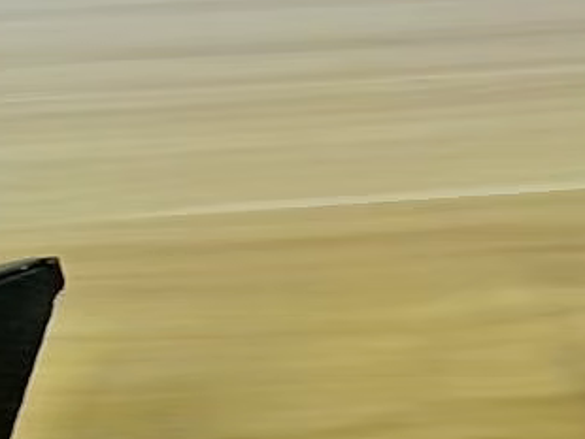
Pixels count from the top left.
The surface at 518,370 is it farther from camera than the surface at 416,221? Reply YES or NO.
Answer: NO
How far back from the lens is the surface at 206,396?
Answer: about 11.5 cm
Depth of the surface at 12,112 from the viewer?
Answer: about 26.8 cm
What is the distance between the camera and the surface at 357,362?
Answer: about 12.0 cm
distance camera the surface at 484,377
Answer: about 11.3 cm
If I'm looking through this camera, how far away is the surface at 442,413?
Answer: about 10.8 cm
